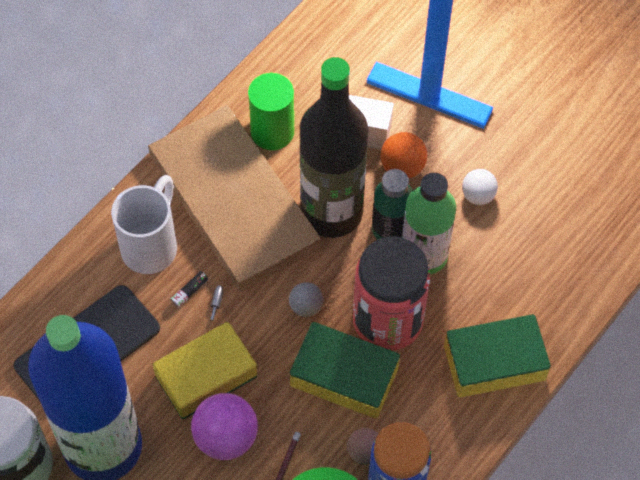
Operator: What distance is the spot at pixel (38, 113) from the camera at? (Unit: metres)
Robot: 2.68 metres
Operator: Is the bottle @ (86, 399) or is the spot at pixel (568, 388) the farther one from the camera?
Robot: the spot at pixel (568, 388)
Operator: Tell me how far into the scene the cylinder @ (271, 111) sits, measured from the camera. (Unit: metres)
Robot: 1.78 metres
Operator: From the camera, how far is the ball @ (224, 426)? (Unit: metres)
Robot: 1.62 metres
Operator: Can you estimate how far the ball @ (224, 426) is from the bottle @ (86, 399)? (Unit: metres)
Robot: 0.21 metres
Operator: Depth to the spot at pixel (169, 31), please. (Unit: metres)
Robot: 2.77 metres
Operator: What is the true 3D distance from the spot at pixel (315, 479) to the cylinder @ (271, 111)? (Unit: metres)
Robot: 0.44 metres
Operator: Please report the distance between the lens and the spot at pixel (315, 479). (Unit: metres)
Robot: 1.61 metres
